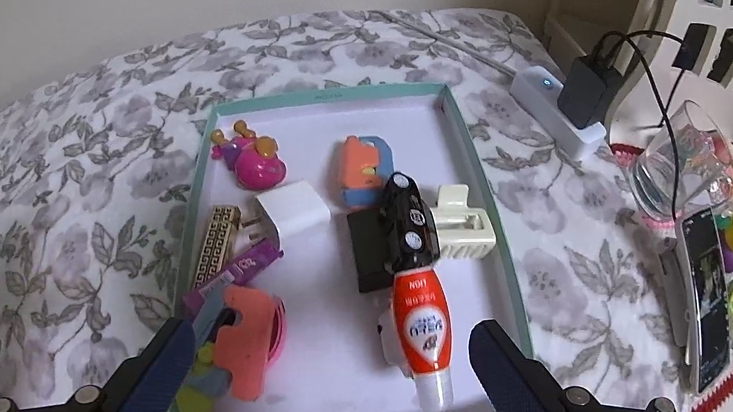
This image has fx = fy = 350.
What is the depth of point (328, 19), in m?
0.45
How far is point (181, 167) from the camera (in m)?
0.33
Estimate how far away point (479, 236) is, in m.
0.22
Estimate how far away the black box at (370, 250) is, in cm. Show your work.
True size ≈ 5.7 cm
Opposite edges: (363, 209), (377, 290)
Apparent size = sqrt((377 - 363)^2 + (290 - 209)^2) = 82 px
Distance from the camera = focal length * true size / apparent size = 350 * 5.7 / 82 = 24.3 cm
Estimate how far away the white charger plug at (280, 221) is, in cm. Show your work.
True size ≈ 4.3 cm
Opposite edges: (260, 192), (294, 240)
Apparent size = sqrt((294 - 260)^2 + (240 - 192)^2) = 59 px
Distance from the camera = focal length * true size / apparent size = 350 * 4.3 / 59 = 25.5 cm
